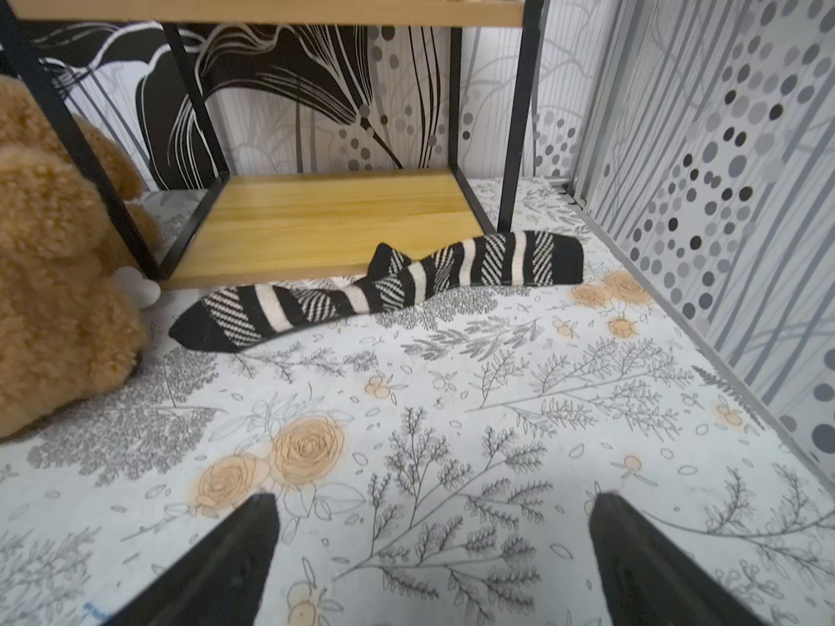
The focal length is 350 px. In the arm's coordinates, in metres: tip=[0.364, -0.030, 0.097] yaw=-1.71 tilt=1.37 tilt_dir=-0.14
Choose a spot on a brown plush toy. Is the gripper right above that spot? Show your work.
Brown plush toy: pixel (40, 329)
Going straight down, the gripper lands at: (430, 610)
Offset right in the image ≈ -0.197 m
Offset up in the image ≈ 0.086 m
Image right, in the arm's axes = (cos(yaw), sin(yaw)) = (cos(-1.71), sin(-1.71)) = (-0.139, -0.990)
Image up, in the arm's axes = (-sin(yaw), cos(yaw)) = (0.990, -0.139)
Move = offset right × image right + offset up × image up = -0.197 × (-0.139, -0.990) + 0.086 × (0.990, -0.139) = (0.113, 0.183) m
Target = tip + move = (0.364, -0.030) + (0.113, 0.183) = (0.477, 0.153) m
Length of the move = √(0.113² + 0.183²) = 0.215 m
Lined up (within 0.02 m)? 0.215 ≥ 0.02, so no
